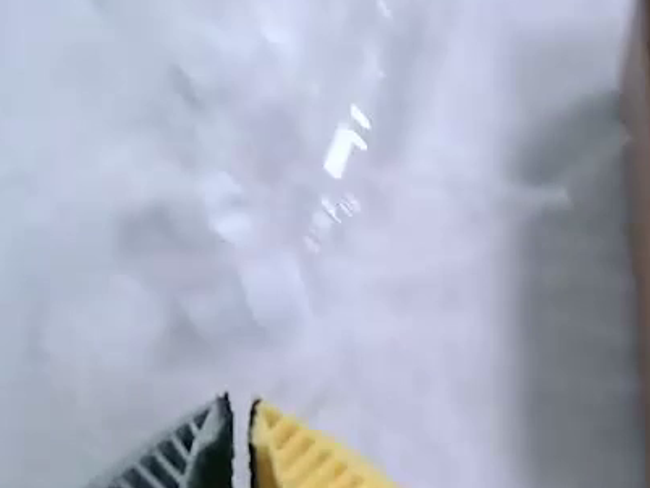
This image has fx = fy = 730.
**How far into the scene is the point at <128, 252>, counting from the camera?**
244 mm

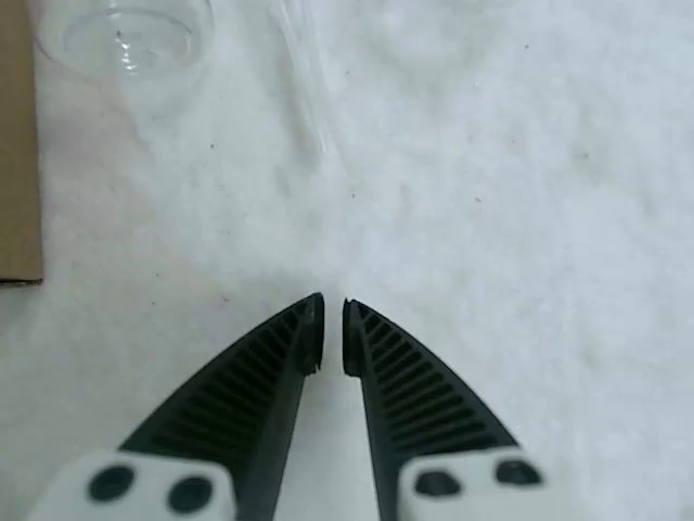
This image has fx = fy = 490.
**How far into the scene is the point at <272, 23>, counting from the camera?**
195 mm

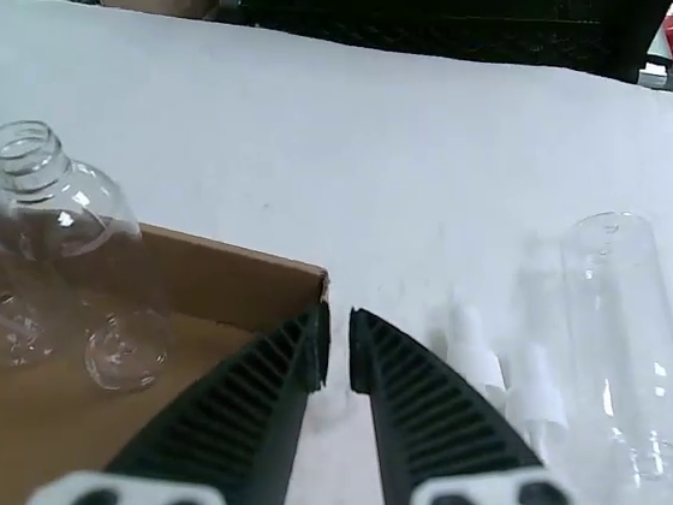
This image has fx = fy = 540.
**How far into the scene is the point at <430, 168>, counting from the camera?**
321 mm

